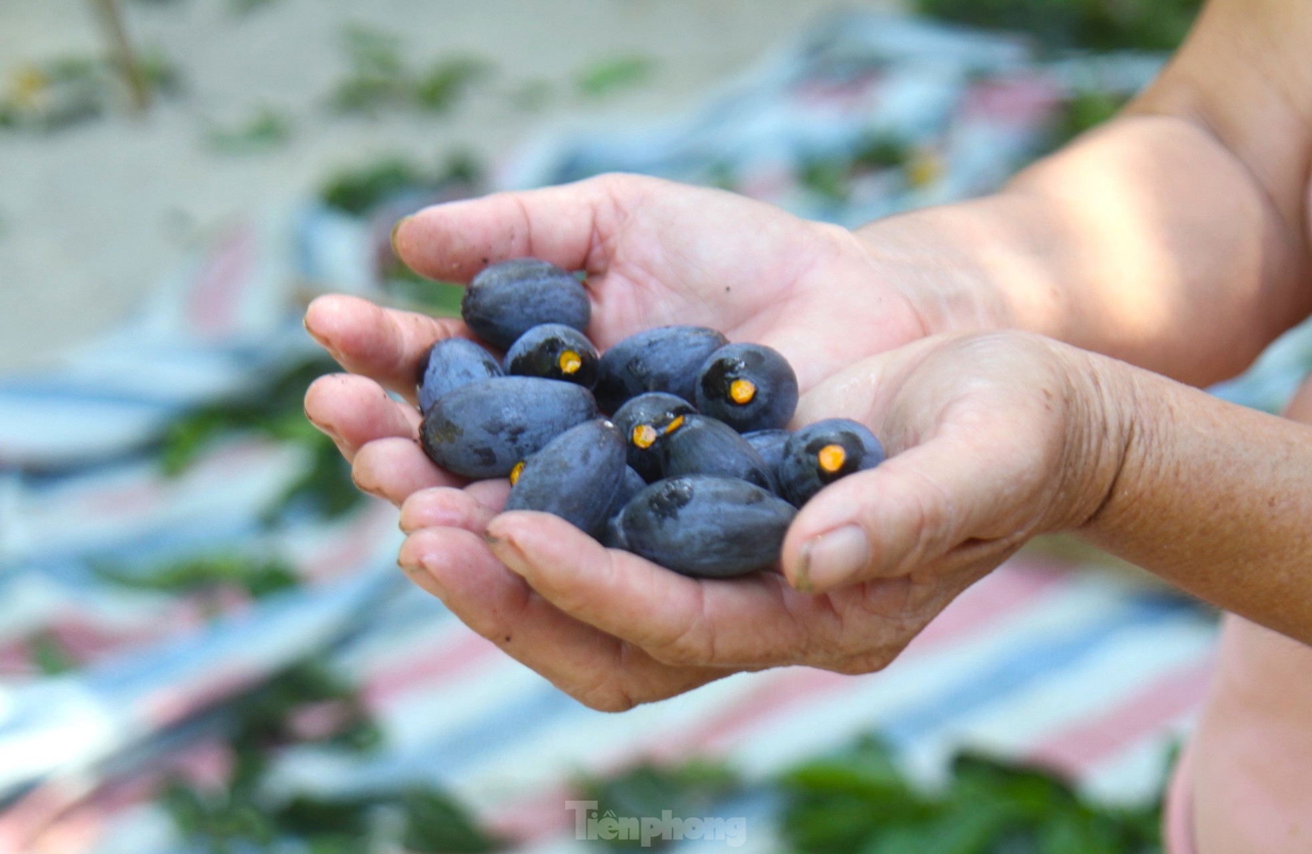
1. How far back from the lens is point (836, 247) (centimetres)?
About 46.8 cm.
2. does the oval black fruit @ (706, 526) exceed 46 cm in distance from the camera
No.
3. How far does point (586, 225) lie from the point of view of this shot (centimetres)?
About 47.6 cm.
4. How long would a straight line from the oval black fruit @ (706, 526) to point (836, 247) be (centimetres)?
About 14.2 cm.
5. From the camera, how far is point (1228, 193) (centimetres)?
About 47.7 cm.
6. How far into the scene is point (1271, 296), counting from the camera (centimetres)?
About 47.9 cm.
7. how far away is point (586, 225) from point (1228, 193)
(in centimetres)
About 19.0 cm.
